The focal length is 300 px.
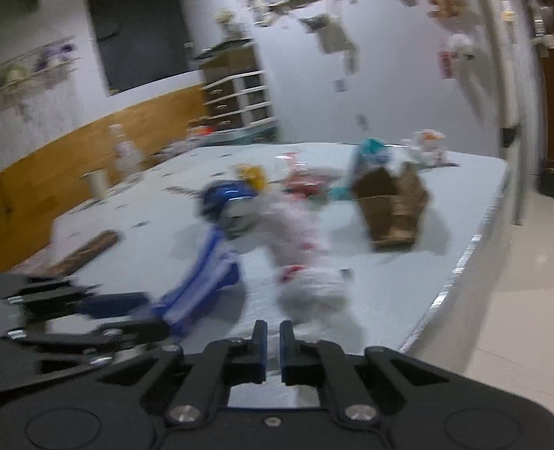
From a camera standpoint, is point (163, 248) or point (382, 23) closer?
point (163, 248)

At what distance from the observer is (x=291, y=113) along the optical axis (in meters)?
1.528

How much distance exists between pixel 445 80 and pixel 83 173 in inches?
71.22

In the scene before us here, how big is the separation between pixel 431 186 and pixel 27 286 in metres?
0.477

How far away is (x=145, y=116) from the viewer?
1655 mm

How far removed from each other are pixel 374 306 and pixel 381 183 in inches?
6.03

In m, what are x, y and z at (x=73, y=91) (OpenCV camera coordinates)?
(-1.168, -0.810, 1.327)

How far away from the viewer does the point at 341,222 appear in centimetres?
35.9

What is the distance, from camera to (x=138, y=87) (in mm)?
1596

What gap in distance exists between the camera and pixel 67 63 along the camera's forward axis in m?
1.247

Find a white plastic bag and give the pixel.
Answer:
(309,279)

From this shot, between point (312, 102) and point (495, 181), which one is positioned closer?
point (495, 181)

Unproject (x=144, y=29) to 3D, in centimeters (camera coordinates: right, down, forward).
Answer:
(-88.0, -134.2, 156.3)

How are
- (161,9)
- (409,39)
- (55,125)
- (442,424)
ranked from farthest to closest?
1. (161,9)
2. (55,125)
3. (409,39)
4. (442,424)

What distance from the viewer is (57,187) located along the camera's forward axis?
134.6 centimetres

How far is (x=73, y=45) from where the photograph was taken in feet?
4.071

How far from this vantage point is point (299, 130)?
1.542m

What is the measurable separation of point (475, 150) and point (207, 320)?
108.1cm
